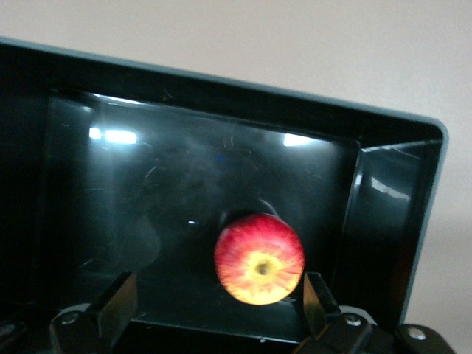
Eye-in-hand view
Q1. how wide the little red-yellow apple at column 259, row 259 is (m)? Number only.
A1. 0.072

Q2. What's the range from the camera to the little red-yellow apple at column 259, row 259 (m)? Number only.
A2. 0.223

